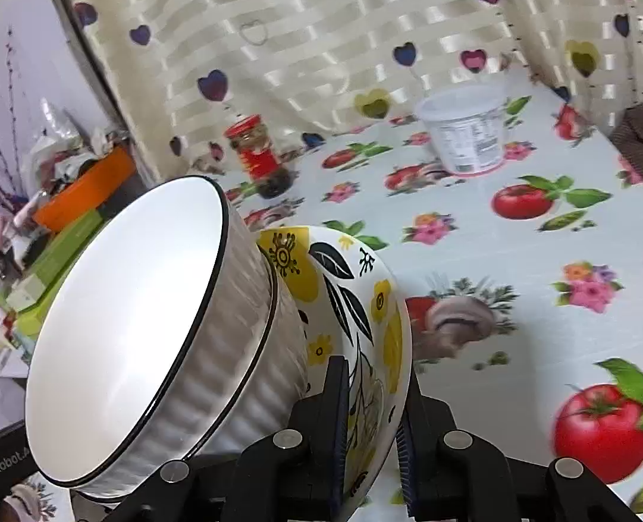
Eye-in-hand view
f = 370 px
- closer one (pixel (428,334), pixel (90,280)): pixel (90,280)
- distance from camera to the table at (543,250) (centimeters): 28.0
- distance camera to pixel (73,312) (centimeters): 14.4
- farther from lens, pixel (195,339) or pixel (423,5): pixel (423,5)
